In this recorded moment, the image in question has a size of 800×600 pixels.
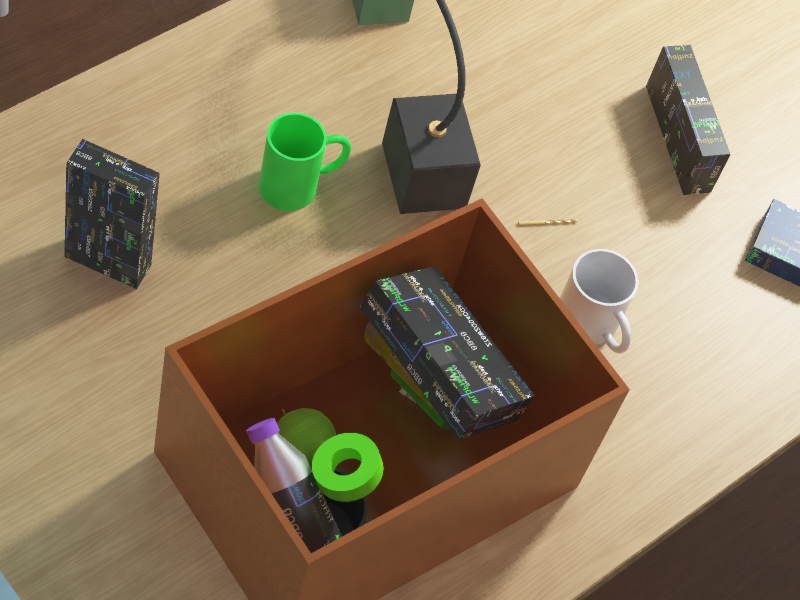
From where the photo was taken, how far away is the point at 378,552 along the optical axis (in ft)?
6.04

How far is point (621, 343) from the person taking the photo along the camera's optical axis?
2.13 metres

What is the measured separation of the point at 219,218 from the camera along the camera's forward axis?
2.19m

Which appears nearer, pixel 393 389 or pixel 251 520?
pixel 251 520

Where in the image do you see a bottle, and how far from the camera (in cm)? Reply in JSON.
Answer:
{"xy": [293, 485], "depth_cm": 183.6}

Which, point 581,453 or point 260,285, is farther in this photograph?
point 260,285

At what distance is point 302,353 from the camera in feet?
6.63

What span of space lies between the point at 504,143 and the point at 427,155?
17.4cm

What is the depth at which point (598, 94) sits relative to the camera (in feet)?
7.80

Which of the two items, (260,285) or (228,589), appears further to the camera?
(260,285)

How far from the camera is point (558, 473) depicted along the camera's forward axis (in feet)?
6.53

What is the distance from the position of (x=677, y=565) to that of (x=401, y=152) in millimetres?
1042

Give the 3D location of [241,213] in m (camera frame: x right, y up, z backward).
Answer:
(-0.183, 0.100, -2.199)

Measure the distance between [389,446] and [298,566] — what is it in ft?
1.05

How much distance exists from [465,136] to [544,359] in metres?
0.32

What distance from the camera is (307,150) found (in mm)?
2209

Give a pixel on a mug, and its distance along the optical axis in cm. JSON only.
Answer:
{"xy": [602, 296], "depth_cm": 221.4}

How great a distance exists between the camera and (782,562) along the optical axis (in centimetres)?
298.1

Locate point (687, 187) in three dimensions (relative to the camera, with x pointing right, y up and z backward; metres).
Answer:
(0.347, 0.136, -2.302)
